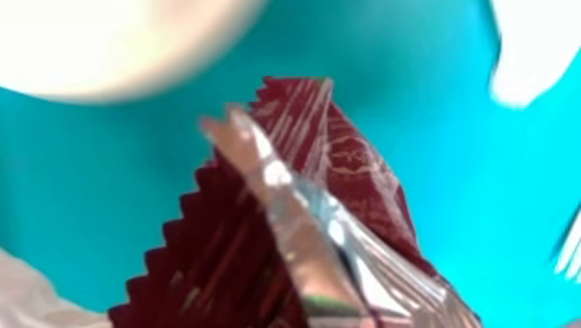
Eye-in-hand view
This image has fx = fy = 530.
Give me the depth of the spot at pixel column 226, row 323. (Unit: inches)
3.7 inches
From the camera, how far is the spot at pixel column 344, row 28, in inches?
7.6 inches
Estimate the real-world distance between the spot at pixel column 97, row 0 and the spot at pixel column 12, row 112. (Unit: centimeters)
7.5 centimeters
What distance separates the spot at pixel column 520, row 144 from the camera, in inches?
8.1 inches
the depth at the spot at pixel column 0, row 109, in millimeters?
203 millimeters
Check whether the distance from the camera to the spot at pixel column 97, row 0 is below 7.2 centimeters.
no
